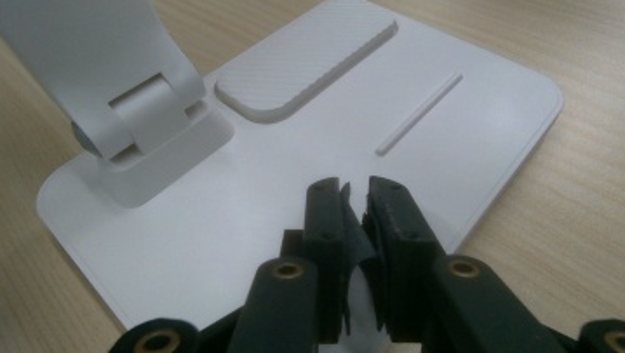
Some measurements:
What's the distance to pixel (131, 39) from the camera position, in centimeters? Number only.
10.9
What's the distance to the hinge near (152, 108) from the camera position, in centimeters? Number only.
11.5
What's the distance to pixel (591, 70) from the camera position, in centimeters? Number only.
17.6
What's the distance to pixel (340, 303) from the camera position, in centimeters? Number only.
7.4
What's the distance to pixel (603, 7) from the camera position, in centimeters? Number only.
20.9
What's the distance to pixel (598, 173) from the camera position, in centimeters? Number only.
13.9
